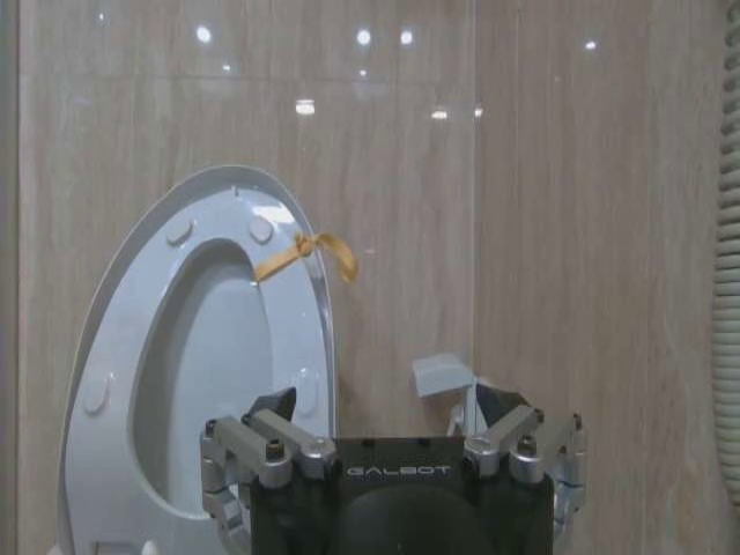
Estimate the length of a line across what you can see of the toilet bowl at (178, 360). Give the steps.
Physical span ≈ 38.2 cm
Opposite edges: (75, 360), (333, 360)
Span in pixels = 333 - 75 = 258 px
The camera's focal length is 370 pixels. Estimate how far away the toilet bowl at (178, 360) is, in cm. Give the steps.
Depth = focal length · physical span / span in pixels = 370 · 38.2 / 258 = 54.8 cm
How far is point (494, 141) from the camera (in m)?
0.716
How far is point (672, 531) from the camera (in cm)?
27.3
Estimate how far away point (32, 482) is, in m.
0.771
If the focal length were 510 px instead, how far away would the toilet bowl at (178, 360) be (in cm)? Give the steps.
Depth = focal length · physical span / span in pixels = 510 · 38.2 / 258 = 75.5 cm
